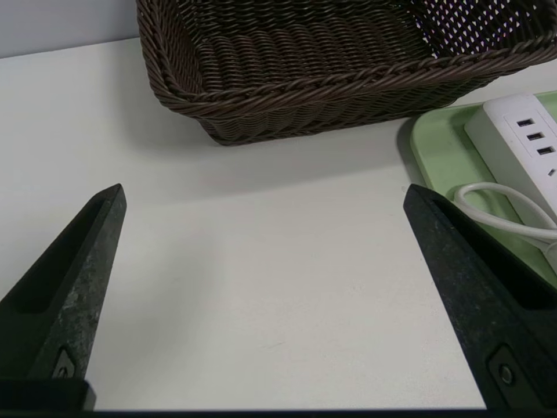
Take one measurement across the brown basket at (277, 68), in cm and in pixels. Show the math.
Physical size ≈ 25.7 cm
Edges: (148, 72), (513, 72)
Size in pixels = 513 - 148 = 365 px
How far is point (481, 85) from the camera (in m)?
0.301
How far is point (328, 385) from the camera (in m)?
0.257
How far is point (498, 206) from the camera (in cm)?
30.0
